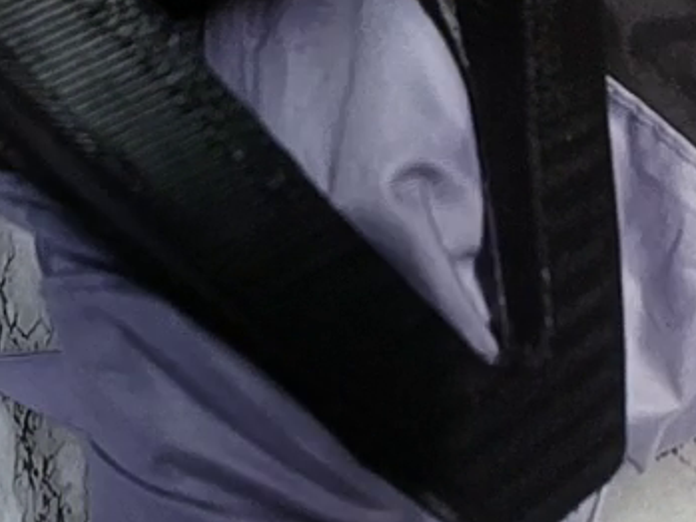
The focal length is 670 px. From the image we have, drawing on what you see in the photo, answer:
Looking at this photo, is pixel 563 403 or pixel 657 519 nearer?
pixel 563 403

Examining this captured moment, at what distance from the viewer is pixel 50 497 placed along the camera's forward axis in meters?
0.136

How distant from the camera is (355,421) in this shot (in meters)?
0.048

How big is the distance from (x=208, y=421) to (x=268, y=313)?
0.061 feet

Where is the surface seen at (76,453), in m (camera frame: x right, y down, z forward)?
(-0.061, 0.041, 0.137)

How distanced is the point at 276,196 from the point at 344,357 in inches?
0.48

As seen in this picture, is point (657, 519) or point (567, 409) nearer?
point (567, 409)

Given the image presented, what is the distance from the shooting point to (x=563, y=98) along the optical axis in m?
0.052

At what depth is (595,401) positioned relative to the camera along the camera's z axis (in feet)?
0.181

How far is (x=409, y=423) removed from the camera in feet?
0.160

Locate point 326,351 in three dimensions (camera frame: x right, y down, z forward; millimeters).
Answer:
(-2, 6, 46)

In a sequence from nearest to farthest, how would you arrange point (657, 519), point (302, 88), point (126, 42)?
point (126, 42), point (302, 88), point (657, 519)

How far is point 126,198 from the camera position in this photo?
4.1cm

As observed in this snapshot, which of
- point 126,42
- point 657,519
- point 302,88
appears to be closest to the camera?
point 126,42

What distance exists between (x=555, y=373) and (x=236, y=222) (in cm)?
2.9

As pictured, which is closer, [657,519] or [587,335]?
[587,335]

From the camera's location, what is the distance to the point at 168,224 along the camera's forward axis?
4.2cm

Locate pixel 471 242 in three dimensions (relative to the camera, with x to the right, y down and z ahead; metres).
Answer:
(0.010, -0.002, 0.054)

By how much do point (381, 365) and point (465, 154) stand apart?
20 mm

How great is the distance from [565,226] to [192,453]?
3.9cm

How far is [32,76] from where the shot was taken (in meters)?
0.037

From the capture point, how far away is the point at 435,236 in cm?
5.4
